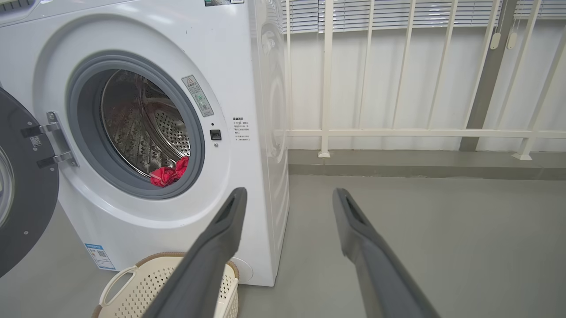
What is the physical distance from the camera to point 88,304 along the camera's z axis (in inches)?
24.77

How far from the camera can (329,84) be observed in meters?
1.264

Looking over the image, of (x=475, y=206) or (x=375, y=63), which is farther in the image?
(x=375, y=63)

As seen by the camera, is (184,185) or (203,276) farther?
(184,185)

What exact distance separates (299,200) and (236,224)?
3.384 ft

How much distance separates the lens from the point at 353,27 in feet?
3.955

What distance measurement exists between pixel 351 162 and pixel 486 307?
35.54 inches

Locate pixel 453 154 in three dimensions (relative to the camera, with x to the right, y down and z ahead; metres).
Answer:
(1.119, -0.147, 1.377)

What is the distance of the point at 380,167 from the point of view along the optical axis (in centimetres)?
128.1

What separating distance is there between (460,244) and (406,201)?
30.7cm

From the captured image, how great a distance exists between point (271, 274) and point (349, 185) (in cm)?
77.0

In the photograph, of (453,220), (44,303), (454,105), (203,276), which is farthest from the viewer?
(454,105)

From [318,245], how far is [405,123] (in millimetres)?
1072

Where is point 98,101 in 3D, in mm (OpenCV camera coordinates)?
(-477, -197, 547)

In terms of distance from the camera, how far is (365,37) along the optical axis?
49.65 inches

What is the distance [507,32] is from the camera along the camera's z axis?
1.002 meters

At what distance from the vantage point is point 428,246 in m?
0.779

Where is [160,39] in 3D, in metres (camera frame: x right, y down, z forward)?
(-0.225, -0.256, 0.391)

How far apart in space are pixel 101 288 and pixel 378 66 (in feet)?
5.541

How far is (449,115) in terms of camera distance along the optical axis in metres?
1.325

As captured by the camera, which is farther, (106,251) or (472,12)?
(472,12)

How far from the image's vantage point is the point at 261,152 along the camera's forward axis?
1.505ft

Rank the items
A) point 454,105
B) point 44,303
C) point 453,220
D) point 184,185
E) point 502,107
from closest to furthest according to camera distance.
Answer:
point 184,185
point 44,303
point 453,220
point 502,107
point 454,105
